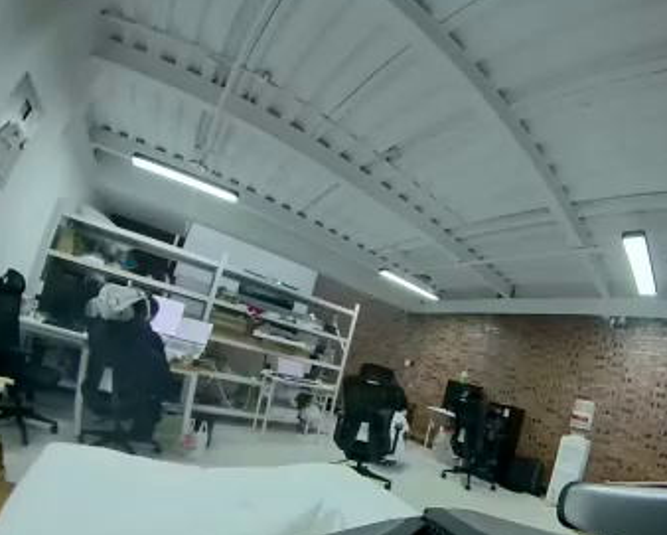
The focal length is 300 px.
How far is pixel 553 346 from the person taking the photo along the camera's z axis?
3.07 meters

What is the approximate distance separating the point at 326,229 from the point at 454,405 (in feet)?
9.60

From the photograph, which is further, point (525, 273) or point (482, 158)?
point (525, 273)

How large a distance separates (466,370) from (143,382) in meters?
4.10

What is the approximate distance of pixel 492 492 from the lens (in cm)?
226.7

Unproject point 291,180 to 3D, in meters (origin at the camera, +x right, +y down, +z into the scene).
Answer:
(-0.478, -0.966, 3.486)

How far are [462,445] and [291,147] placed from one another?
342.3 cm

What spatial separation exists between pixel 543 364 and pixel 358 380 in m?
2.66

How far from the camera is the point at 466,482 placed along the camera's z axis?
7.825 feet

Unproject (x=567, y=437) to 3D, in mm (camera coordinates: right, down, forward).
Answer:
(2525, 1739, 2201)

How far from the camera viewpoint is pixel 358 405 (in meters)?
2.18

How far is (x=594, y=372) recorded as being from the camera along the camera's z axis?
97.05 inches

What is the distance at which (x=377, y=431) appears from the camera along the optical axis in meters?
2.11

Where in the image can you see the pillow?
(150,532)

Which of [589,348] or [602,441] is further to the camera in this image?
[589,348]

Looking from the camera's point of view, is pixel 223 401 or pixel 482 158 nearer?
pixel 482 158

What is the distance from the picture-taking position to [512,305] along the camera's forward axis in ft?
12.62

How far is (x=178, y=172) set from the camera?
3053 millimetres
